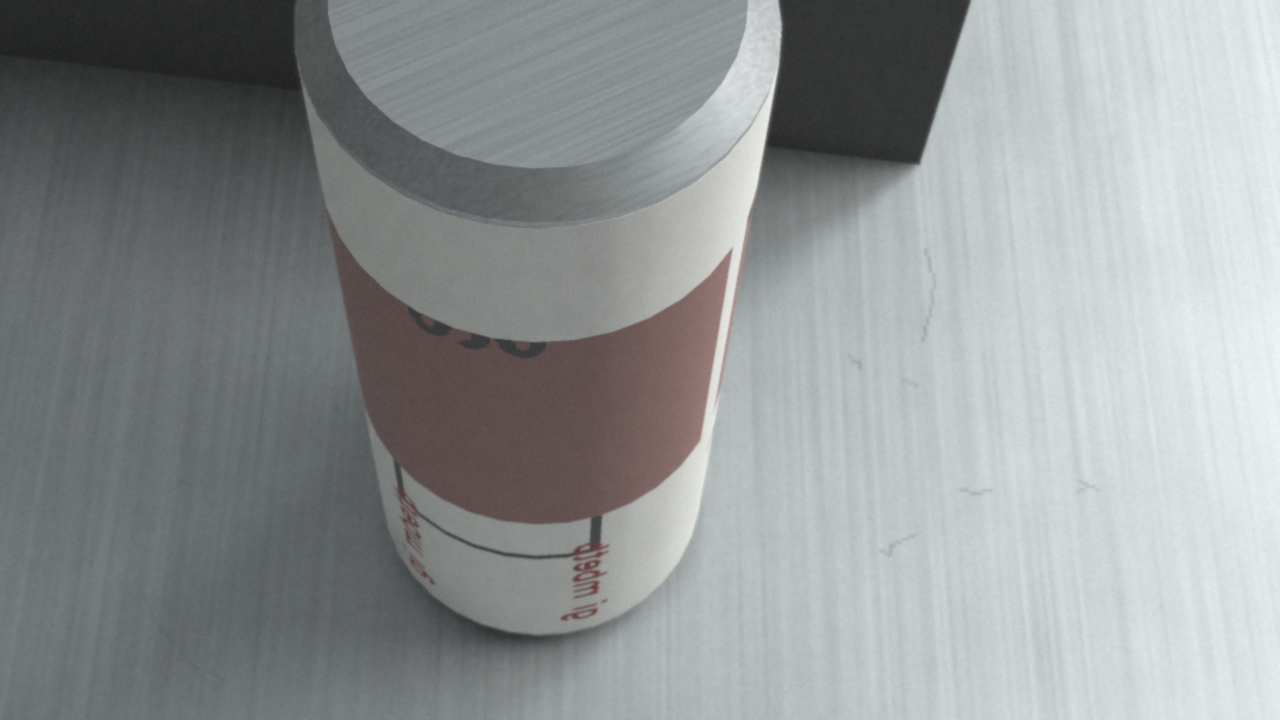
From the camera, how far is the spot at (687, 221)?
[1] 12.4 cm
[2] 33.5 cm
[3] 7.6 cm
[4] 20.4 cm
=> [4]
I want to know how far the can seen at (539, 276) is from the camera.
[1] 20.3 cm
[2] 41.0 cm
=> [1]
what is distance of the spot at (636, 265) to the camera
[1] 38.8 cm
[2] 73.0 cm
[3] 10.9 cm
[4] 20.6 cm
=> [4]
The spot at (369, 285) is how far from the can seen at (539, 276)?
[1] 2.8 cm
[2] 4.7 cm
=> [1]
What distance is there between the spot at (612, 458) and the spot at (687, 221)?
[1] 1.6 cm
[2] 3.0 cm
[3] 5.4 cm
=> [3]
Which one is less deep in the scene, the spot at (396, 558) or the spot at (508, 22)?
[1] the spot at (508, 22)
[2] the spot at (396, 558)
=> [1]
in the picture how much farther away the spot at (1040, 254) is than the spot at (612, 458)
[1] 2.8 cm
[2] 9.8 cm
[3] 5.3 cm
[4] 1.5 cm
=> [2]
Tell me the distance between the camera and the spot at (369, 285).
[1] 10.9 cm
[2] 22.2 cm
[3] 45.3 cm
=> [2]
